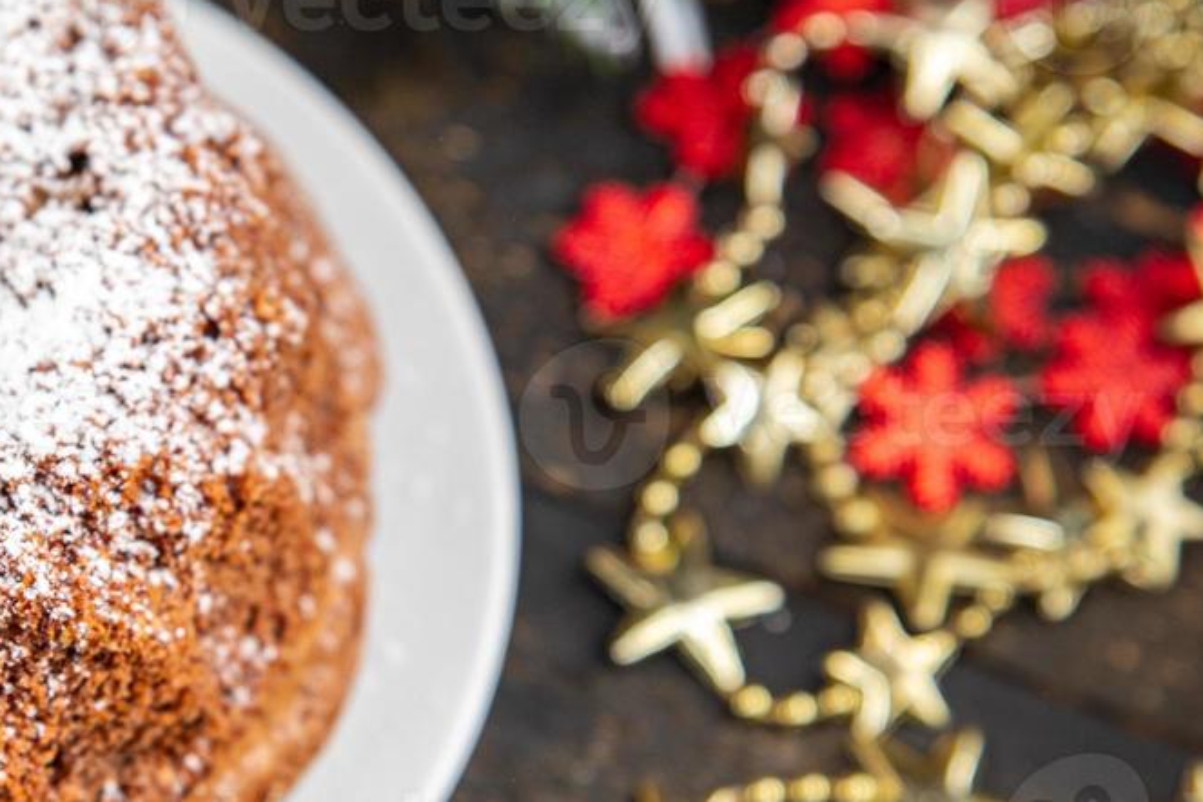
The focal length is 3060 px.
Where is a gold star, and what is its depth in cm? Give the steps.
Location: (937, 236)
Endpoints: (822, 196), (1042, 247)
Apparent size = sqrt((1042 - 822)**2 + (247 - 196)**2) = 226 px
Real size ~ 3.5 cm
Depth = focal length * real size / apparent size = 3060 * 3.5 / 226 = 47.4 cm
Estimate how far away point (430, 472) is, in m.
0.434
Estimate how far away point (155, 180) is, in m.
0.387
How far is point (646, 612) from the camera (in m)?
0.468
